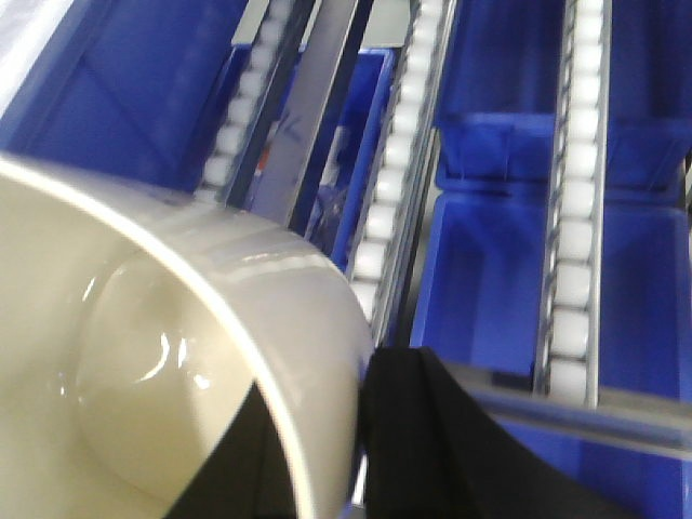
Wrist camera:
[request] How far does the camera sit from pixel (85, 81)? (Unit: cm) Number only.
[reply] 37.0
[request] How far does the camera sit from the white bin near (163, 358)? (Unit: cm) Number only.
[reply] 16.9
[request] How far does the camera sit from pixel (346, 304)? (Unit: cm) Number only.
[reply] 12.0
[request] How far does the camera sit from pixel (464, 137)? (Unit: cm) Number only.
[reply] 77.7
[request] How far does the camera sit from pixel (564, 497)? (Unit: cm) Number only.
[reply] 6.6
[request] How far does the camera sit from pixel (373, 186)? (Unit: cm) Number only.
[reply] 46.0
